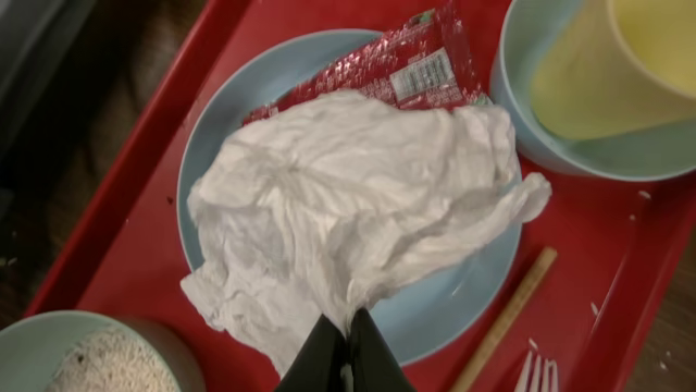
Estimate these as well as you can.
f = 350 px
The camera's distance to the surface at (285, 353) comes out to 4 in.
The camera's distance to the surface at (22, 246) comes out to 8 in.
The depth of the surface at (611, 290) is 8 in.
